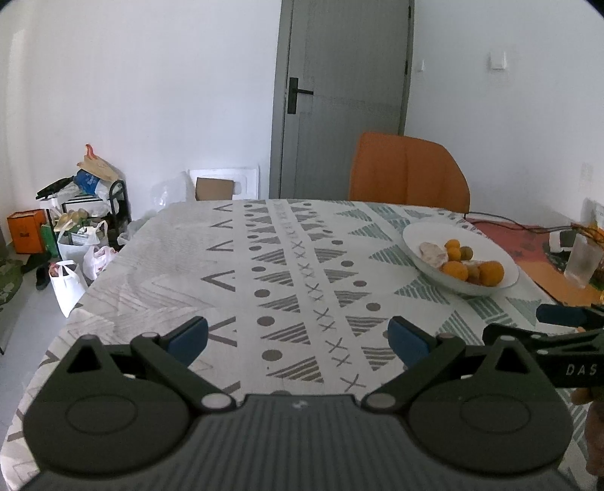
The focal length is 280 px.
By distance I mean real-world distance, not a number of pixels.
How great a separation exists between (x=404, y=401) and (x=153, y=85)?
1.874m

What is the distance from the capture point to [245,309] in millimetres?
293

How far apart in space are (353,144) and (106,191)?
61.87 inches

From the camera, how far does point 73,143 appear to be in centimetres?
134.4

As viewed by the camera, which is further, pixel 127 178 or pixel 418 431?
pixel 127 178

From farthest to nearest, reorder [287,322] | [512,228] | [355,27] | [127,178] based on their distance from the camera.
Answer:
[127,178], [355,27], [512,228], [287,322]

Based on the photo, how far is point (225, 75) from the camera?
54.21 inches

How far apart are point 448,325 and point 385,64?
1.773 meters

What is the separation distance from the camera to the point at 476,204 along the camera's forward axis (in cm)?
108.5

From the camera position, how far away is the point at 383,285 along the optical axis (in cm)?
34.7

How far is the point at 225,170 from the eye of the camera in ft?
5.388

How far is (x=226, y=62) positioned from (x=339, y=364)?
1704 mm

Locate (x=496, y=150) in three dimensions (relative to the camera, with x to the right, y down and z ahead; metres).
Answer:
(0.832, -0.430, 0.917)

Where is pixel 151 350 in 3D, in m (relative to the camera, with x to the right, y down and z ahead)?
(-0.048, 0.032, 0.078)

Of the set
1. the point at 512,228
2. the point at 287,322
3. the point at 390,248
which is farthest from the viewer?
the point at 512,228

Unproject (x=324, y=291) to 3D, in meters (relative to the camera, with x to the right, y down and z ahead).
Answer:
(0.029, 0.047, 0.330)

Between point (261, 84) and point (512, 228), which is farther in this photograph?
point (261, 84)

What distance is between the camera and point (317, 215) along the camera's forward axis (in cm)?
52.6

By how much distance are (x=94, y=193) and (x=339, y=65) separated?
1681 mm

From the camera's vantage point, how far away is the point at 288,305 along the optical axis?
303 millimetres

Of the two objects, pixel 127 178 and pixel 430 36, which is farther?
pixel 127 178

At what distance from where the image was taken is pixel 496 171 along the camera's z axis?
0.937m

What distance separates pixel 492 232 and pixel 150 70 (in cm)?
186.9
